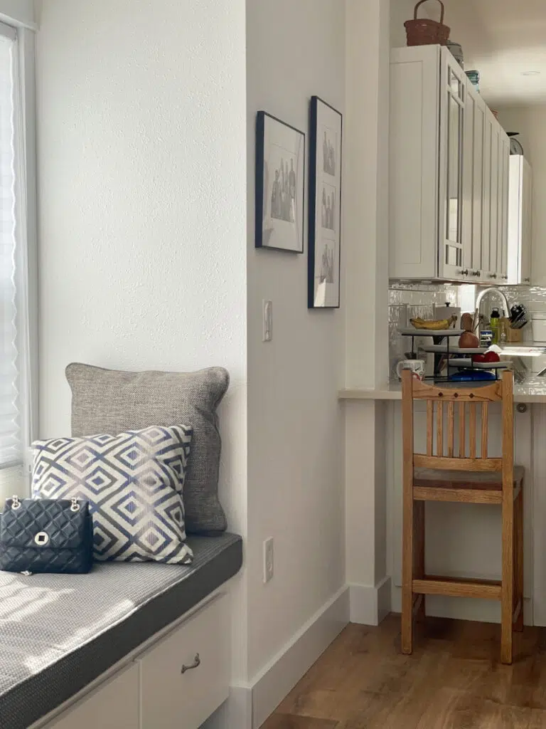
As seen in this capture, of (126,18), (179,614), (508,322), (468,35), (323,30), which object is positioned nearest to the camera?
(179,614)

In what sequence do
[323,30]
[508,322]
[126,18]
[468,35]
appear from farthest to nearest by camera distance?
[508,322] > [468,35] > [323,30] > [126,18]

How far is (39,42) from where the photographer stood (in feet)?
9.00

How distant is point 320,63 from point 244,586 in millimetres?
1761

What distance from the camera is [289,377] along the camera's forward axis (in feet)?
9.40

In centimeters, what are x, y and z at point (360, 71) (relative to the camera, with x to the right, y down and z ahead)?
(33, -110, 342)

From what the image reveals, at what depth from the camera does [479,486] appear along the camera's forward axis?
314cm

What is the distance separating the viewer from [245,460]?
2535 mm

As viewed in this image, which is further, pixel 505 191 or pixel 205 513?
pixel 505 191

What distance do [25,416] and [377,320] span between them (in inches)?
55.4

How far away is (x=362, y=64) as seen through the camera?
3.42m

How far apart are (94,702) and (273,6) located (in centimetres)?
195

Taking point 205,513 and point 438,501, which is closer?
point 205,513

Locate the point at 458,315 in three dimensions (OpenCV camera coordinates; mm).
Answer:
(1099, -289, 5391)

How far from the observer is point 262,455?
265 cm

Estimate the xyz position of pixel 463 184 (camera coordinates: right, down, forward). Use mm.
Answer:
(915, -861, 4355)

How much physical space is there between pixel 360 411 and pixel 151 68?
1493 millimetres

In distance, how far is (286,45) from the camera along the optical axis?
278 centimetres

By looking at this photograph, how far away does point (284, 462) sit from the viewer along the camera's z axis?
2832 millimetres

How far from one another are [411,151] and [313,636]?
192cm

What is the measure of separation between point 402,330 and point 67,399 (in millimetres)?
1849

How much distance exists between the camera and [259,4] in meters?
2.55

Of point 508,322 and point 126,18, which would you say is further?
point 508,322
